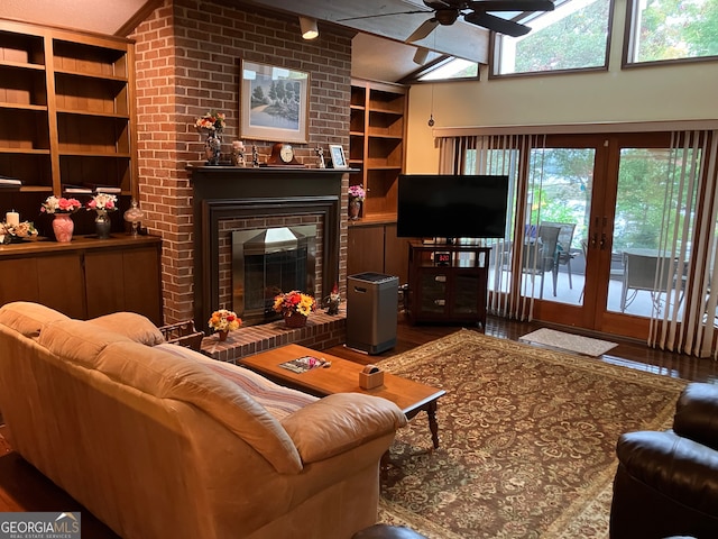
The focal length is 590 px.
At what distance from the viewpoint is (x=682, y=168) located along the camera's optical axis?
505 centimetres

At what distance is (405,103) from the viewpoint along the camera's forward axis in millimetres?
6914

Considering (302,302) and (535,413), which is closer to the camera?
(535,413)

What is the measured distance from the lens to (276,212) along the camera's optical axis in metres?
4.90

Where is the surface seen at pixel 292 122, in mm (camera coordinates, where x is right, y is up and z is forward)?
(-561, 1231, 4945)

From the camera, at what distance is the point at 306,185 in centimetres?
511

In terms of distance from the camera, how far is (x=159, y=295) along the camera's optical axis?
4508 millimetres

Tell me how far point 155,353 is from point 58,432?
0.91 metres

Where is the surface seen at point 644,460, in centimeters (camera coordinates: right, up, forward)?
(105, -71, 217)

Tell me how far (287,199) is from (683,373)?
348 centimetres

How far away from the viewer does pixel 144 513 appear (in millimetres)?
2135

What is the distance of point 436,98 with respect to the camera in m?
6.64

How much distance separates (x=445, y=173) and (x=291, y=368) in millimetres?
3968

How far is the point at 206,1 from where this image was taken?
4.21 metres

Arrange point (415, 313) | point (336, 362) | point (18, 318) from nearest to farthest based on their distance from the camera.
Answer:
point (18, 318)
point (336, 362)
point (415, 313)

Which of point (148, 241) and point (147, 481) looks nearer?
point (147, 481)

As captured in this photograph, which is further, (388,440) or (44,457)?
(44,457)

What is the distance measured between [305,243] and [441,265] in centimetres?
145

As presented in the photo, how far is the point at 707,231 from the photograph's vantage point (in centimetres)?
498

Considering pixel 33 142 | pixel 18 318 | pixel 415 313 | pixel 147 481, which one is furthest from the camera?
pixel 415 313

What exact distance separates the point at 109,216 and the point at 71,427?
2569mm

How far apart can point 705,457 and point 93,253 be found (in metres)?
3.74

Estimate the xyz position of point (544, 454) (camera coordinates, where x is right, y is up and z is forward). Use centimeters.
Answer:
(104, -103, 329)
